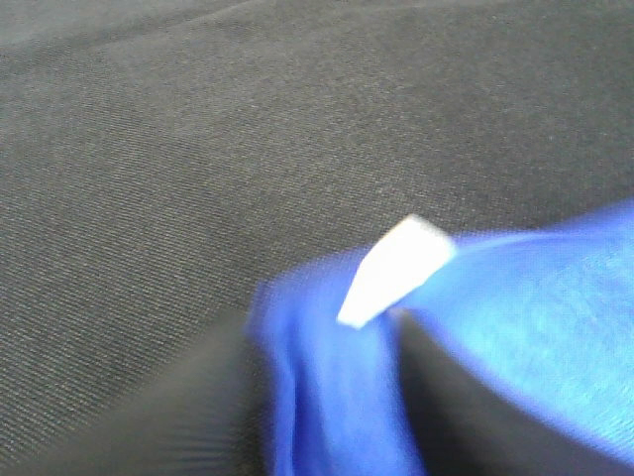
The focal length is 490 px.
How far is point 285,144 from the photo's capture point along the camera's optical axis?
270 millimetres

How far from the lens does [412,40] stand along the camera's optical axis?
1.028ft

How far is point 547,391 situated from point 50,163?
0.27m

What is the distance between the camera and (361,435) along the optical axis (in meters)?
0.16

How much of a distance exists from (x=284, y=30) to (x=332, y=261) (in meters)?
0.20

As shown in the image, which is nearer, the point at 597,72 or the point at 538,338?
the point at 538,338

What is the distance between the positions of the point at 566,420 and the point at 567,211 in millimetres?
98

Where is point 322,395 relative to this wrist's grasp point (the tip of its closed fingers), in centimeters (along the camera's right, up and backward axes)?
(0.3, -2.9, -4.6)

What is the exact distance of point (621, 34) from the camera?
0.29 meters

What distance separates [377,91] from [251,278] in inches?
5.45

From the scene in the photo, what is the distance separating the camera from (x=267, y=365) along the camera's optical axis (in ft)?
0.58

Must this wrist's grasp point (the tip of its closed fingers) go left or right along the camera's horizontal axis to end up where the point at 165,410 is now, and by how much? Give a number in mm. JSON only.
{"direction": "left", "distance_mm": 23}

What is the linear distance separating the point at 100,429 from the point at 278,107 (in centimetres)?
23.9

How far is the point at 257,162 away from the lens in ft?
0.86

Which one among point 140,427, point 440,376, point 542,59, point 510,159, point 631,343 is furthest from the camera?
point 542,59

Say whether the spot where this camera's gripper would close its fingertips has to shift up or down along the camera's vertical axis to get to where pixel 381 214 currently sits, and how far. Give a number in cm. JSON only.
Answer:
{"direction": "up", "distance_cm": 3.3}

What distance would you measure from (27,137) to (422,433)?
29.3cm

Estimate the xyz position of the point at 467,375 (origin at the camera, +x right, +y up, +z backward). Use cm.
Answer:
(2.7, -2.8, -8.7)

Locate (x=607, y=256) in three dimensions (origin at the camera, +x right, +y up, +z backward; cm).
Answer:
(10.9, -1.5, -18.5)

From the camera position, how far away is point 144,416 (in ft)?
0.24

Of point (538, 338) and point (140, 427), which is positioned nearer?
point (140, 427)

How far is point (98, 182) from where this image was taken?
0.877 feet

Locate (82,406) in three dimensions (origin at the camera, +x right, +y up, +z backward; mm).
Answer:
(-90, -73, -191)

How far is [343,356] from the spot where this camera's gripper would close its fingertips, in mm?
58

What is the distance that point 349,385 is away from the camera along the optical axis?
6.63 inches

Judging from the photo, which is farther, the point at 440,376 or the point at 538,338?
the point at 538,338

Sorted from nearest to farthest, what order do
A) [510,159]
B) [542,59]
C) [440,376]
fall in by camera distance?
[440,376], [510,159], [542,59]
